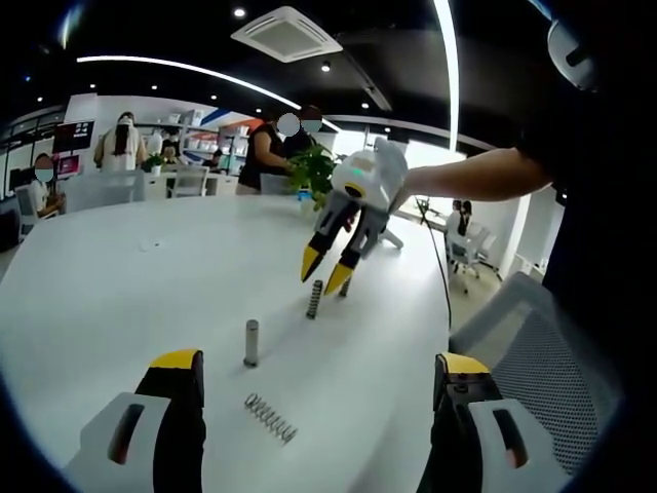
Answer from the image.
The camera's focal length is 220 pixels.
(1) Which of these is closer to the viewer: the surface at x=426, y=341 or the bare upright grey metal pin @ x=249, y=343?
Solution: the bare upright grey metal pin @ x=249, y=343
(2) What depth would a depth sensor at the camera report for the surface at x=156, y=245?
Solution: 15.2 inches
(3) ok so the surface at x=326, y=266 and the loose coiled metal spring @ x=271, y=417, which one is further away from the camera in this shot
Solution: the surface at x=326, y=266
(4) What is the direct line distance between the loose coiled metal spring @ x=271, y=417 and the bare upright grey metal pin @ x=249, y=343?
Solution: 2.9 inches
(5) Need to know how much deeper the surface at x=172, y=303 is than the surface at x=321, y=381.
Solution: 1.9 inches
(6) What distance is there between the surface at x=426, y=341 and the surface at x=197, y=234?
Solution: 22.4 inches
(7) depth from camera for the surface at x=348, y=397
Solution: 7.3 inches
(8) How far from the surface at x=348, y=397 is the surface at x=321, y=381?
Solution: 1.3 inches
